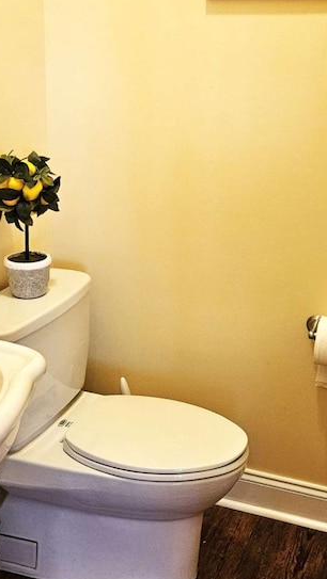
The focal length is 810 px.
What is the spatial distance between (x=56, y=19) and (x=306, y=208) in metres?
0.88

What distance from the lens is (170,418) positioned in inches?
83.6

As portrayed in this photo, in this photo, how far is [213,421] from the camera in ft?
6.92

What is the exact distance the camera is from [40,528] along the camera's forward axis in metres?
2.11

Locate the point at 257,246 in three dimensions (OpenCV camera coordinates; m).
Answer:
(0.26, -0.12, 2.22)

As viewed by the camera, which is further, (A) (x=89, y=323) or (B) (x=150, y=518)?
(A) (x=89, y=323)

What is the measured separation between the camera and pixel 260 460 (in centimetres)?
242

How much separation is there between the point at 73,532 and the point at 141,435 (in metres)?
0.31

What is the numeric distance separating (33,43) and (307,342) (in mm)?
1133

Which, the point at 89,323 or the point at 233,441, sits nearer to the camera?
the point at 233,441

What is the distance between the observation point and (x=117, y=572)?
2.10 meters

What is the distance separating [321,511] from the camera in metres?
2.38

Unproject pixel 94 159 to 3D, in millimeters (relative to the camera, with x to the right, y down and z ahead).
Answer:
(-200, -379, 2322)

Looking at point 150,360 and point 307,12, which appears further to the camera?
point 150,360

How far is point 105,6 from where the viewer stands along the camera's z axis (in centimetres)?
217

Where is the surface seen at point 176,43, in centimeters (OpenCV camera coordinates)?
(4, -66, 213)

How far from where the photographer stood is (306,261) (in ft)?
7.14

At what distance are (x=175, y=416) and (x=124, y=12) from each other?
110cm

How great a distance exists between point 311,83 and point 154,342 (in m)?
0.89

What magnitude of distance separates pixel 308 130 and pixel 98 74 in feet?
2.01

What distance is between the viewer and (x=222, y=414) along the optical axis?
2.42 meters
